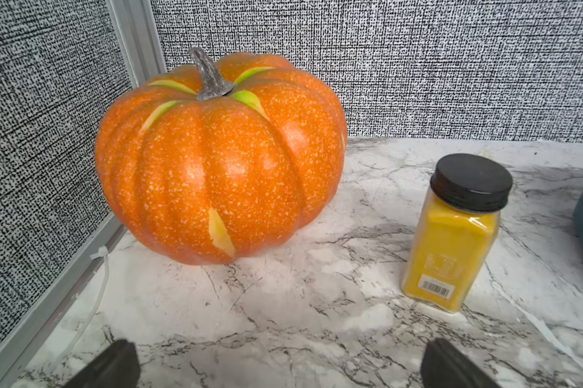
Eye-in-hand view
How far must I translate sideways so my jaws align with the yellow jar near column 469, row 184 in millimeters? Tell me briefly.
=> Probably 116 mm right.
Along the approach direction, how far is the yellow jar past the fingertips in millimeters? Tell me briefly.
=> Roughly 97 mm ahead of the tips.
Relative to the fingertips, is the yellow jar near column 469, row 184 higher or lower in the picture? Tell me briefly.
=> The yellow jar near column 469, row 184 is higher in the picture.
